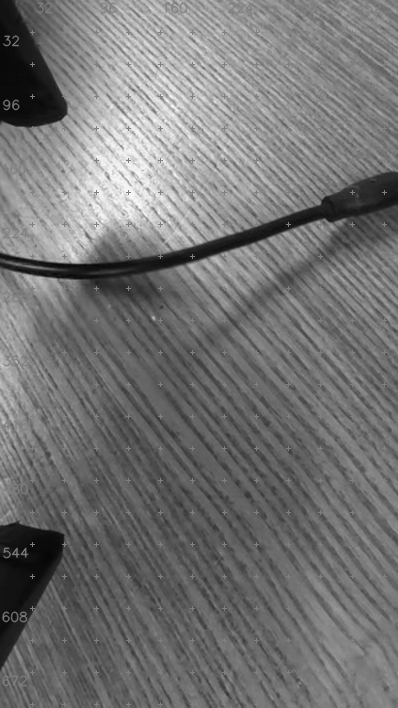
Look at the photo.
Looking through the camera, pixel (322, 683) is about 91 millimeters away.
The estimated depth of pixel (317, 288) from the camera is 107 millimeters.
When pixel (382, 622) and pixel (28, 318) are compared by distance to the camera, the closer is pixel (382, 622).
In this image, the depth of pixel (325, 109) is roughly 116 millimeters.
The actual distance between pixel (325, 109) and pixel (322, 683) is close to 141 millimeters.
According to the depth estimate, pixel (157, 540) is 101 millimeters from the camera.
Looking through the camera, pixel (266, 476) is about 100 millimeters away.
